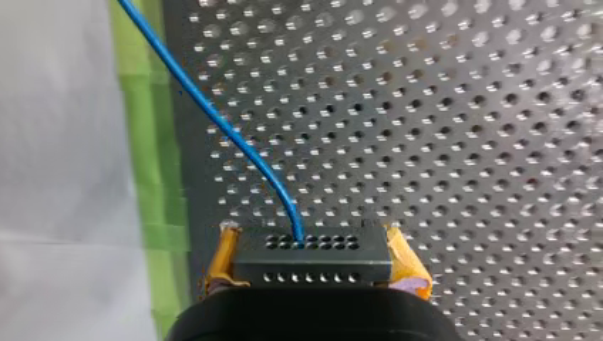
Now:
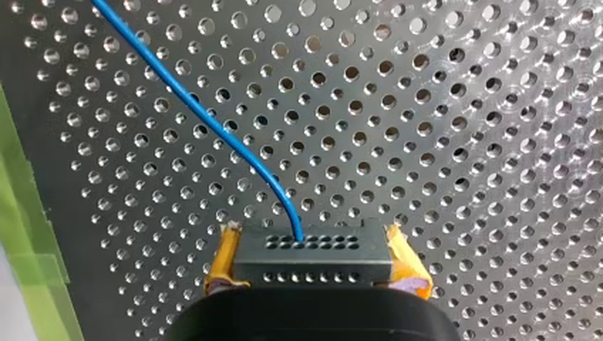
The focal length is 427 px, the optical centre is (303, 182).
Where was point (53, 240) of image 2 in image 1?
[183, 215]
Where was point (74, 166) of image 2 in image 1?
[213, 155]
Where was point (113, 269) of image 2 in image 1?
hidden
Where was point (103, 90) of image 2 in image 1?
[251, 94]
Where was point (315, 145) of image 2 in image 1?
[429, 160]
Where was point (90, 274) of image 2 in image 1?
[209, 248]
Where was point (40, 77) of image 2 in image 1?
[199, 77]
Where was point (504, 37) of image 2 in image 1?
out of view
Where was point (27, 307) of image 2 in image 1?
[149, 269]
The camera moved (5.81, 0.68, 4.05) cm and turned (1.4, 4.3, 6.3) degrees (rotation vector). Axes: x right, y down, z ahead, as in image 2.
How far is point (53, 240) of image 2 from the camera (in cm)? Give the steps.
In image 1: (183, 215)
Lens distortion: small
Without the rotation = (183, 215) rotated by (-1.4, -4.3, -6.3) degrees = (152, 242)
Disparity in x = 152 - 53 = 99 px
Pixels from centre = 152 - 303 = -151 px
Depth = (focal length * move right - pixels from centre * move ahead) / disparity = (427 * 5.81 - (-151) * 4.05) / 99 = (2480.87 - (-611.55)) / 99 = 3092.42 / 99 = 31.2 cm
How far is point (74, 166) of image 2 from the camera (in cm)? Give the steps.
In image 1: (213, 155)
Lens distortion: small
Without the rotation = (213, 155) rotated by (-1.4, -4.3, -6.3) degrees = (177, 177)
Disparity in x = 177 - 74 = 103 px
Pixels from centre = 177 - 303 = -126 px
Depth = (focal length * move right - pixels from centre * move ahead) / disparity = (427 * 5.81 - (-126) * 4.05) / 103 = (2480.87 - (-510.3)) / 103 = 2991.17 / 103 = 29.0 cm
